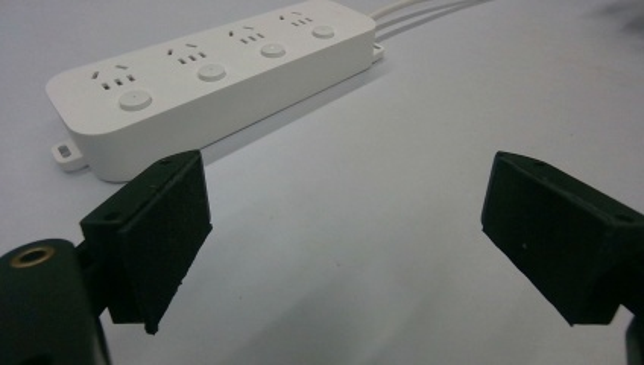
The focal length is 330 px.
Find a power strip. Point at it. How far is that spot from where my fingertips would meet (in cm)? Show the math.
Where the fingertips would meet: pixel (351, 188), depth ≈ 11.2 cm
Power strip: pixel (151, 102), depth ≈ 16.1 cm
Forward = object depth − fingertip depth = 16.1 − 11.2 = 4.9 cm
Right of the fingertips ≈ -9.4 cm
Down from the fingertips ≈ -4.1 cm
Straight-line distance = √(forward² + right² + down²) = √(4.9² + (-9.4)² + (-4.1)²) = 11.4 cm
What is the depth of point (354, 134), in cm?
20.1
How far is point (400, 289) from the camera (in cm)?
13.4
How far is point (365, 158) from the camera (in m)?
0.187
